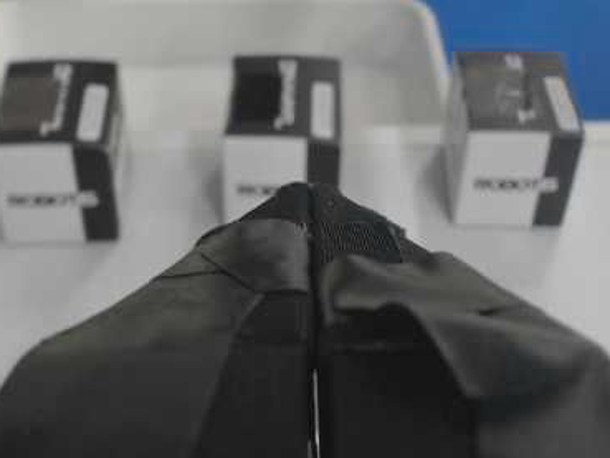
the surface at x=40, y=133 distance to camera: 17in.
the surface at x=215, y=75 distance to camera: 26in.
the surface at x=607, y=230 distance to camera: 18in.
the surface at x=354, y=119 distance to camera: 25in.
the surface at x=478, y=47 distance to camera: 28in.
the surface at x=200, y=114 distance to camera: 25in.
